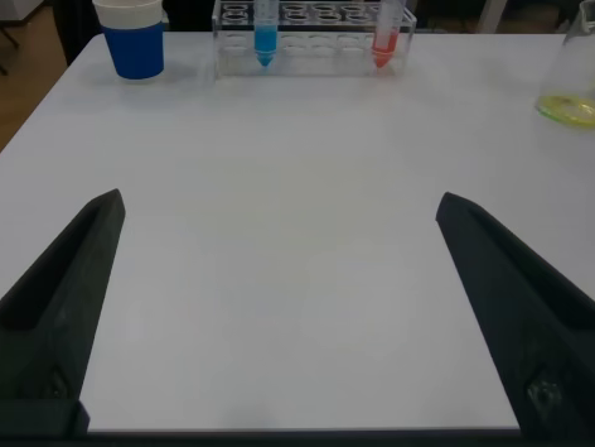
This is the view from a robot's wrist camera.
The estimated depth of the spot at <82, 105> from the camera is 0.433 metres.
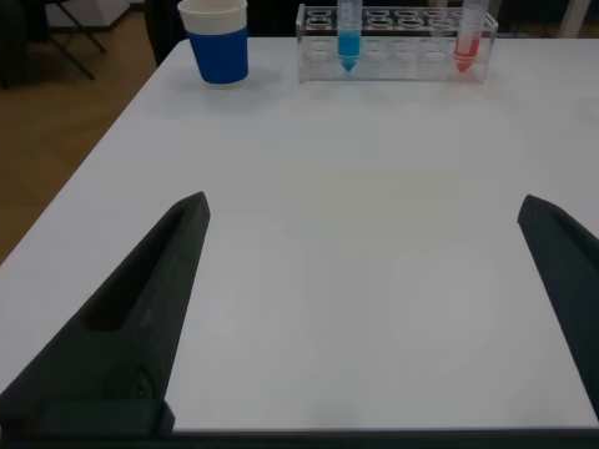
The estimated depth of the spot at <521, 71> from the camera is 0.522 metres.
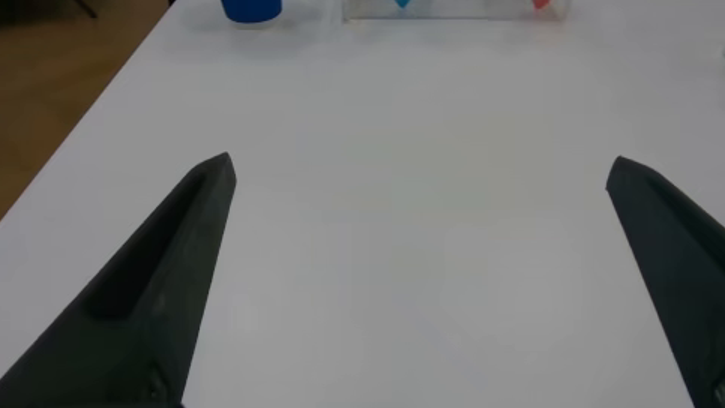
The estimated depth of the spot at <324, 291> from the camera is 0.273 metres.
